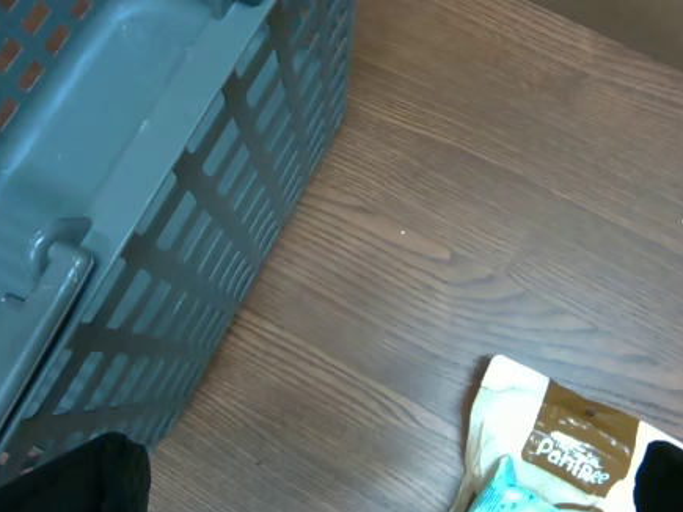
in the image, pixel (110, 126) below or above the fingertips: above
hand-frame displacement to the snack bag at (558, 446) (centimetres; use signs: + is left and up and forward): (-11.9, -18.3, 19.5)
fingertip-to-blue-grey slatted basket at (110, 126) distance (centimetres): 42.9
